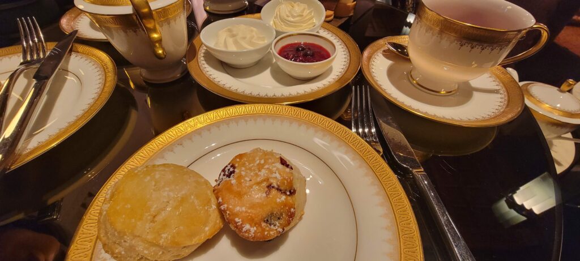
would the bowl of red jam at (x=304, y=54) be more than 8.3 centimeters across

no

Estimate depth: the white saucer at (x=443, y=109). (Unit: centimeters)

The white saucer at (x=443, y=109) sits about 27.5 centimeters away.

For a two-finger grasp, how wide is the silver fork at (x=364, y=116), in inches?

About 0.8 inches across.

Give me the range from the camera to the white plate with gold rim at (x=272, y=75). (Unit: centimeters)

It's 31.4 centimeters away.

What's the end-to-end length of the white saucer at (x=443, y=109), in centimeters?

close to 15.1 centimeters

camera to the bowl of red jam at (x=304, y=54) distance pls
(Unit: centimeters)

I'd estimate 31.2 centimeters.

